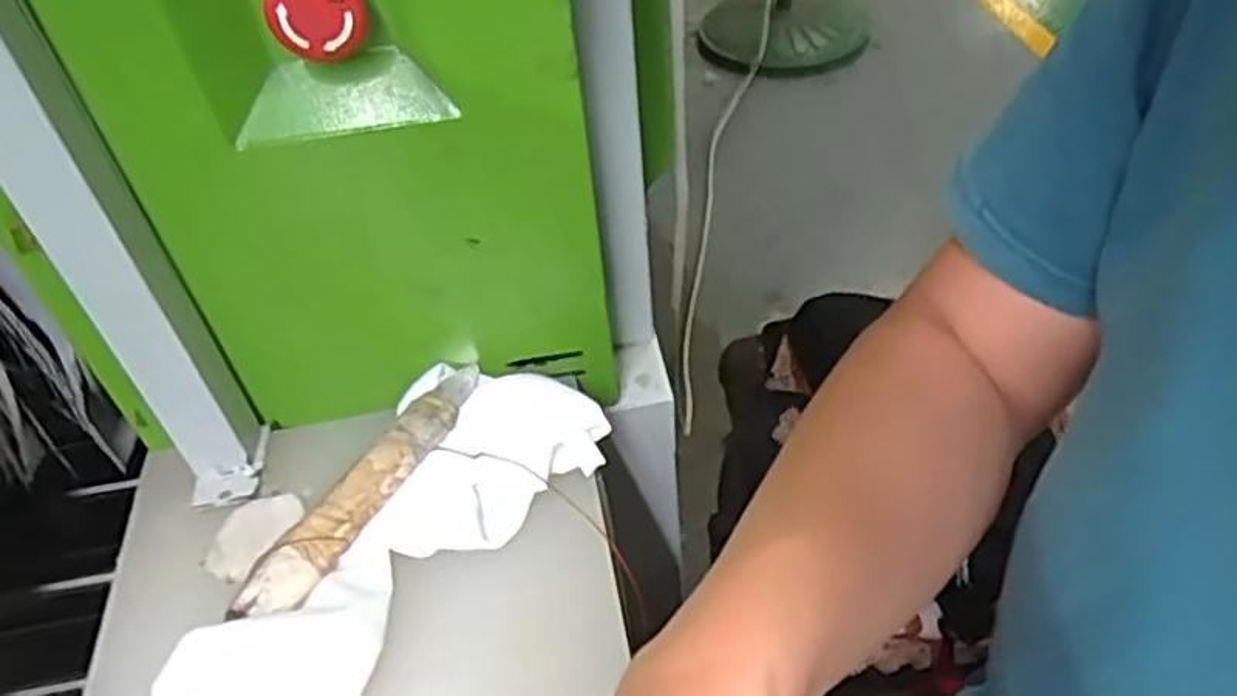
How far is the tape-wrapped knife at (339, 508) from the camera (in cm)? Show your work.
Edges: (473, 365), (248, 617)
Actual size parallel to the image plane ~ 16.3 cm
Size in the image = sqrt((473 - 248)**2 + (617 - 365)**2) = 338 px
Focal length ~ 900 px
Distance from the camera = focal length * actual size / size in the image = 900 * 16.3 / 338 = 43.4 cm
